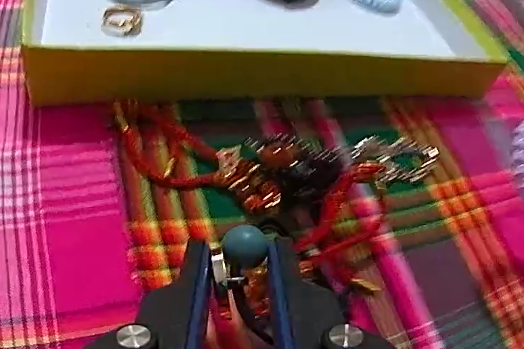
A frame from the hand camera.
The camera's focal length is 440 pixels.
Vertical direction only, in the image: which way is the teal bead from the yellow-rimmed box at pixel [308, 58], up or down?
down
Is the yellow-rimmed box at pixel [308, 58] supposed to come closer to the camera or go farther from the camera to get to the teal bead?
closer
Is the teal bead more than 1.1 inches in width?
No.
